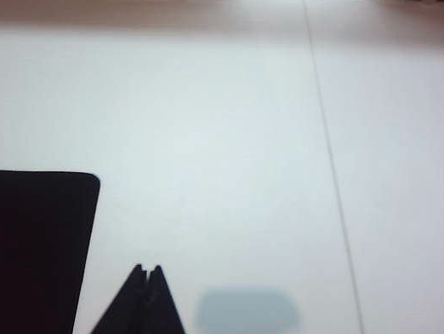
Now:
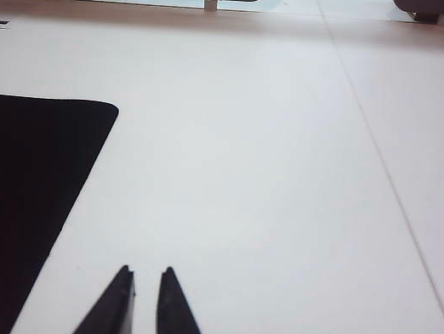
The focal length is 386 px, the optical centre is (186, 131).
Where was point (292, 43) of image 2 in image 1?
[268, 47]
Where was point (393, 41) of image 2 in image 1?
[372, 35]
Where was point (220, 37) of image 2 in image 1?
[193, 44]
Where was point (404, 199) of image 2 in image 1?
[356, 277]
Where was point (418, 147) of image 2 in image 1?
[376, 206]
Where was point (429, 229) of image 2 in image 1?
[372, 311]
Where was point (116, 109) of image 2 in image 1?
[97, 180]
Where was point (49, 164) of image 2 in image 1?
[45, 266]
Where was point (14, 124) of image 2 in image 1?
[1, 212]
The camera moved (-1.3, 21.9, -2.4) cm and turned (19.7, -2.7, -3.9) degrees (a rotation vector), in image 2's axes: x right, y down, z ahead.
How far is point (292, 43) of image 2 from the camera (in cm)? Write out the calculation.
In image 1: (268, 47)
Lens distortion: small
Without the rotation = (268, 47) rotated by (-19.7, 2.7, 3.9) degrees = (287, 187)
Parallax in y = 187 − 43 = 144 px
Pixels from centre = 187 − 131 = 56 px
Depth = (focal length × move down − pixels from centre × move ahead) ÷ parallax = (386 × 21.9 − 56 × (-2.4)) ÷ 144 = (8453.4 − (-134.4)) ÷ 144 = 8587.8 ÷ 144 = 59.6 cm
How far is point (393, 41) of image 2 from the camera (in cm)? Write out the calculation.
In image 1: (372, 35)
Lens distortion: small
Without the rotation = (372, 35) rotated by (-19.7, 2.7, 3.9) degrees = (393, 183)
Parallax in y = 183 − 41 = 142 px
Pixels from centre = 183 − 131 = 52 px
Depth = (focal length × move down − pixels from centre × move ahead) ÷ parallax = (386 × 21.9 − 52 × (-2.4)) ÷ 142 = (8453.4 − (-124.8)) ÷ 142 = 8578.2 ÷ 142 = 60.4 cm
